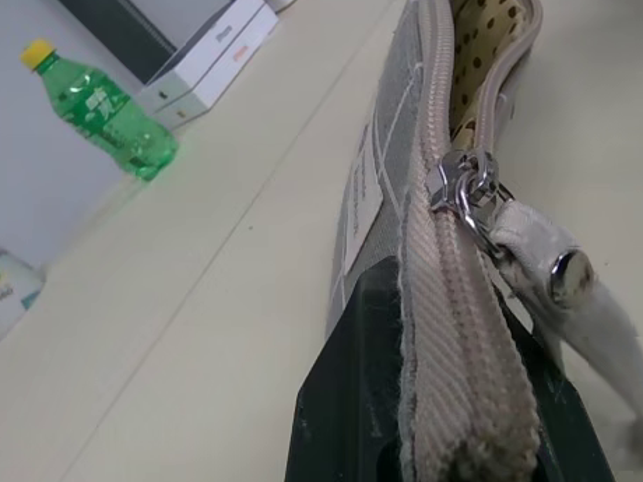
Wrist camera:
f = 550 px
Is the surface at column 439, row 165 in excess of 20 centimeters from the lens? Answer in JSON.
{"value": false}

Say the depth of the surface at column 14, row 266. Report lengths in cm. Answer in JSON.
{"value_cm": 52.6}

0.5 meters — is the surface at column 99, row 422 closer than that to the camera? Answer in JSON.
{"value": true}

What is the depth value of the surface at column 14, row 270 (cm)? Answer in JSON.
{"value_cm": 52.3}

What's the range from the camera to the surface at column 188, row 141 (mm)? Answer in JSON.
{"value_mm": 546}

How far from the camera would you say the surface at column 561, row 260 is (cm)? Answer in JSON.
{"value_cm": 6.4}

